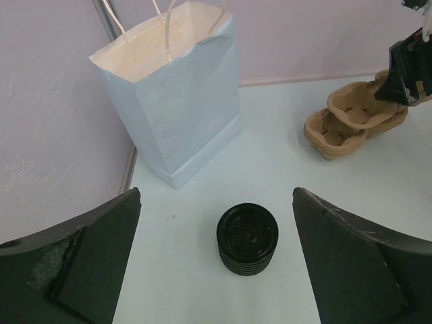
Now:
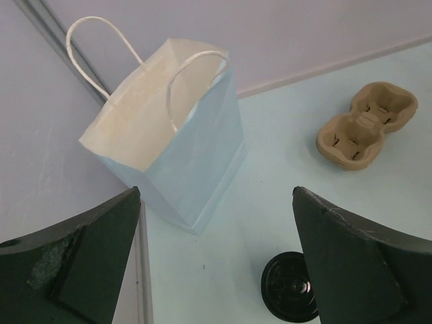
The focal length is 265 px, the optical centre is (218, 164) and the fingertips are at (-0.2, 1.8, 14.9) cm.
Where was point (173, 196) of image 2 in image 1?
[157, 126]
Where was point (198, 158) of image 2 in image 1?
[187, 102]
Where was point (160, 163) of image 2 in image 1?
[149, 83]
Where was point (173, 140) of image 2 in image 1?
[164, 67]
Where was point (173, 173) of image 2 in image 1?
[161, 102]
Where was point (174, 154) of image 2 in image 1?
[164, 82]
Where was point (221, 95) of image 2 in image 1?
[220, 53]
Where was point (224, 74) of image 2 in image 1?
[226, 31]
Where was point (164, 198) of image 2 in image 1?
[148, 123]
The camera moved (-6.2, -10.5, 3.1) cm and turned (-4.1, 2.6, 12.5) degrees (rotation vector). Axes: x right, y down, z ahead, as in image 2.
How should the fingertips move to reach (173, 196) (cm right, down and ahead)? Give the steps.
Match in image 1: (157, 126)
Lens distortion: small
With the camera's turn undone = (157, 126) rotated by (4.1, -2.6, -12.5) degrees = (134, 122)
Shift in y = 122 − 196 = -74 px
Pixels from centre = 122 − 164 = -42 px
Depth = (focal length × move down − pixels from centre × move ahead) / shift = (265 × (-10.5) − (-42) × 3.1) / (-74) = (-2782.5 − (-130.2)) / (-74) = -2652.3 / (-74) = 35.8 cm
Right of the camera = (x − centre x) × depth / focal length = (173 − 218) × 35.8 / 265 = -6.1 cm
Down from the camera = (y − centre y) × depth / focal length = (196 − 164) × 35.8 / 265 = 4.3 cm
Offset = (right, down, depth) − fingertips = (-6.1, 4.3, 35.8) − (-0.2, 1.8, 14.9) = (-5.9, 2.5, 20.9) cm
Is that point where the fingertips would close? no
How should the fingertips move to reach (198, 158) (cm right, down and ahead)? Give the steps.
Match in image 1: (187, 102)
Lens distortion: small
With the camera's turn undone = (187, 102) rotated by (4.1, -2.6, -12.5) degrees = (159, 91)
Shift in y = 91 − 158 = -67 px
Pixels from centre = 91 − 164 = -73 px
Depth = (focal length × move down − pixels from centre × move ahead) / shift = (265 × (-10.5) − (-73) × 3.1) / (-67) = (-2782.5 − (-226.3)) / (-67) = -2556.2 / (-67) = 38.2 cm
Right of the camera ≈ -2.9 cm
Down from the camera ≈ -0.7 cm
Offset = (right, down, depth) − fingertips = (-2.9, -0.7, 38.2) − (-0.2, 1.8, 14.9) = (-2.7, -2.5, 23.3) cm
Is that point where the fingertips would close? no
